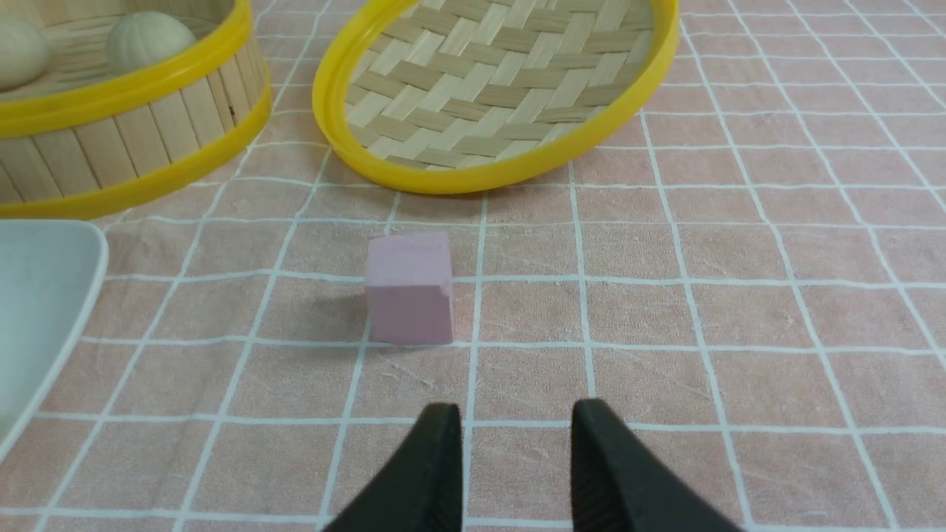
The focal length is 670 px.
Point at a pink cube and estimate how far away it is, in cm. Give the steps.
Location: (409, 272)
Opposite edges: (409, 233), (409, 344)
Apparent size = 344 - 233 = 111 px
Real size ≈ 4.7 cm
Distance from the camera = focal length · real size / apparent size = 670 · 4.7 / 111 = 28.4 cm
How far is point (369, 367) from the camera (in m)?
0.277
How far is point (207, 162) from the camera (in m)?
0.381
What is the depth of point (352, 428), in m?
0.255
